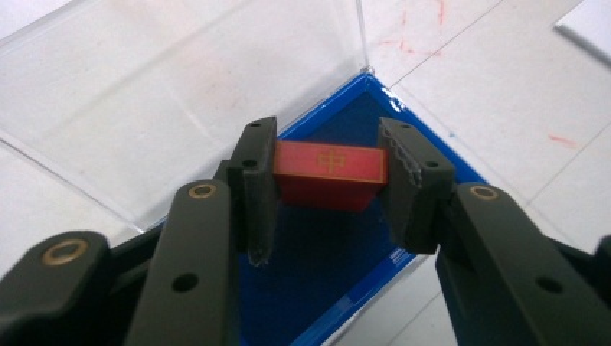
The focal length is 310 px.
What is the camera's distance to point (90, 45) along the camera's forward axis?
194 mm

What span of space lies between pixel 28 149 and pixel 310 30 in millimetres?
175

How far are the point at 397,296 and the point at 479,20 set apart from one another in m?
0.171

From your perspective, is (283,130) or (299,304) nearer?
(299,304)

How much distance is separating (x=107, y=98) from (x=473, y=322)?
20.5cm

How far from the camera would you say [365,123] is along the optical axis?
0.155 m

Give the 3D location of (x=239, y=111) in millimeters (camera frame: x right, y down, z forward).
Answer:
(-37, -35, 176)

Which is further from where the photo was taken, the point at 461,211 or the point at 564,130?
the point at 564,130

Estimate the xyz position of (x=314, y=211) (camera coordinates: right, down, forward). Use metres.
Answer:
(0.004, 0.017, 0.142)

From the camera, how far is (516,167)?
0.160 meters

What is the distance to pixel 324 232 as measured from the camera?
139mm

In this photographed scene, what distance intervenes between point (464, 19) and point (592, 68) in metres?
0.076

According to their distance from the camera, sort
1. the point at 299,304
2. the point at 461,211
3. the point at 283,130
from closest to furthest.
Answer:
the point at 461,211
the point at 299,304
the point at 283,130

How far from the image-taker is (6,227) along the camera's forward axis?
159 mm

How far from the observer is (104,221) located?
158 mm

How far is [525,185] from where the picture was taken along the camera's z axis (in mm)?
157

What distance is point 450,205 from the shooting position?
0.252 feet
